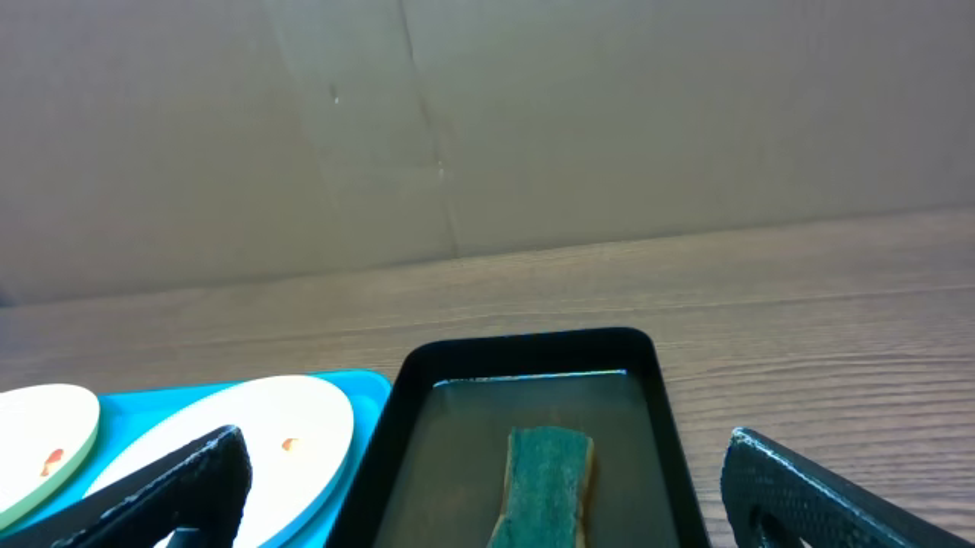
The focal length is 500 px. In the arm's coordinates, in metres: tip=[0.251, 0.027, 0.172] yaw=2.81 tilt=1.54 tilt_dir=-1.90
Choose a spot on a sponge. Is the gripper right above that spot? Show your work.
Sponge: at (547, 478)
Spot straight below the gripper: below the picture
Offset right in the picture ≈ 0.008 m
Offset up in the picture ≈ 0.127 m
Picture right, in the arm's axes = (cos(yaw), sin(yaw)) = (cos(2.81), sin(2.81)) = (-0.946, 0.326)
Picture up, in the arm's axes = (-sin(yaw), cos(yaw)) = (-0.326, -0.946)
Move = offset right × picture right + offset up × picture up = 0.008 × (-0.946, 0.326) + 0.127 × (-0.326, -0.946) = (-0.049, -0.118) m
New position = tip + move = (0.251, 0.027) + (-0.049, -0.118) = (0.202, -0.091) m
Distance to move = √((-0.049)² + (-0.118)²) = 0.128 m
Lined up (within 0.02 m)? 0.128 ≥ 0.02, so no
